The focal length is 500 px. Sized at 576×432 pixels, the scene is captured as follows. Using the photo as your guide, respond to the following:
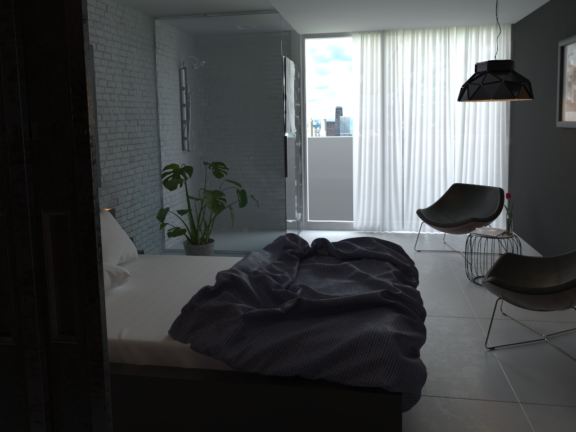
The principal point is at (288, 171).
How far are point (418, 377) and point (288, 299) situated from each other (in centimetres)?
75

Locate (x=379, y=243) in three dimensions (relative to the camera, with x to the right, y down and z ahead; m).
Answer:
(0.61, 0.48, 3.31)

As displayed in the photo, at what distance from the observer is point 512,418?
7.83ft

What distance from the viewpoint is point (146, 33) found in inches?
203

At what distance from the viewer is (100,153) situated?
14.1 ft

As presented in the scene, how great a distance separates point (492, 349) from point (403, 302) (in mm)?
936

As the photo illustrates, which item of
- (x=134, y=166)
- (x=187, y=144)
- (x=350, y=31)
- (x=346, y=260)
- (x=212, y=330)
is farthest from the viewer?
(x=350, y=31)

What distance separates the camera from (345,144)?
20.9 feet

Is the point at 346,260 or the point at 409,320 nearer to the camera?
the point at 409,320

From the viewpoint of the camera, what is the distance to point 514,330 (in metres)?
3.36

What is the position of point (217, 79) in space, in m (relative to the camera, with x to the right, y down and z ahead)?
(-0.75, -0.98, 5.26)

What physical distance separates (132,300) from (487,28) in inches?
196

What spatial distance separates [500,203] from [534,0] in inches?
77.5

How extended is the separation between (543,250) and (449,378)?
251cm

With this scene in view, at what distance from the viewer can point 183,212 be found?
16.7 ft

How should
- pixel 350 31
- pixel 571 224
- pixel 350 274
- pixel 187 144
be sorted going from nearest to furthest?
pixel 350 274 < pixel 571 224 < pixel 187 144 < pixel 350 31

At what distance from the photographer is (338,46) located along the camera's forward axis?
6244mm

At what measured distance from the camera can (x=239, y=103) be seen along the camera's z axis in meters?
5.25

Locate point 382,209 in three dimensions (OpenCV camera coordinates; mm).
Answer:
(1185, 473, 6210)

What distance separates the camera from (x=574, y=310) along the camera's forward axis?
12.1 feet

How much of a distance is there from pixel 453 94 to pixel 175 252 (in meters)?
3.73

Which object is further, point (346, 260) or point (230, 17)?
point (230, 17)

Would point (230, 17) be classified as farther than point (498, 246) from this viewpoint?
No
